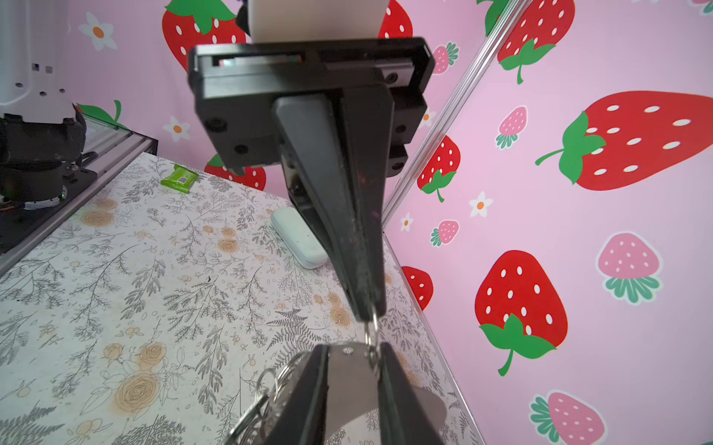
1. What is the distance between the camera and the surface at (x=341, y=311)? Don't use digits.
five hundred twenty millimetres
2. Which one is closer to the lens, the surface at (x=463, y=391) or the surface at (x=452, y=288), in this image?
the surface at (x=463, y=391)
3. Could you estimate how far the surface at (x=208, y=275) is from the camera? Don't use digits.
four hundred thirty-four millimetres
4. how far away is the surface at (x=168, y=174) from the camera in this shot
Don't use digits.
five hundred eighty-four millimetres
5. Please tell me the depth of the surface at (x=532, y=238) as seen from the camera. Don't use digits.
four hundred ninety-eight millimetres
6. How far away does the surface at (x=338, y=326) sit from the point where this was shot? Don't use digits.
four hundred eighty-six millimetres
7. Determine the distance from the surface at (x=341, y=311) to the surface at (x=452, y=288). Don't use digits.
two hundred ninety-six millimetres
